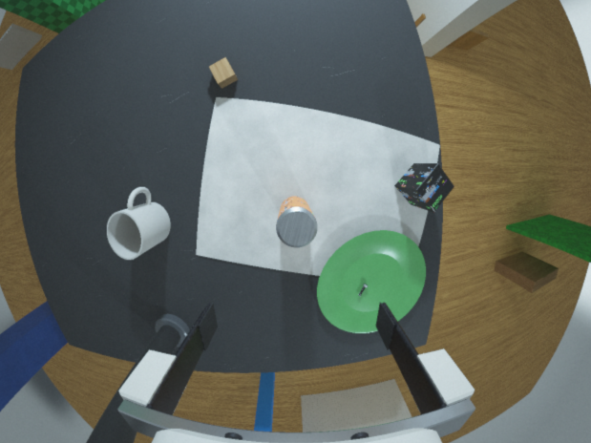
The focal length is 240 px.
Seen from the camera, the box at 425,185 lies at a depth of 333 mm.
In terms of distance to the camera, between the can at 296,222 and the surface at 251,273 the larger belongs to the surface at 251,273.
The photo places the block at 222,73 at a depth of 343 mm.
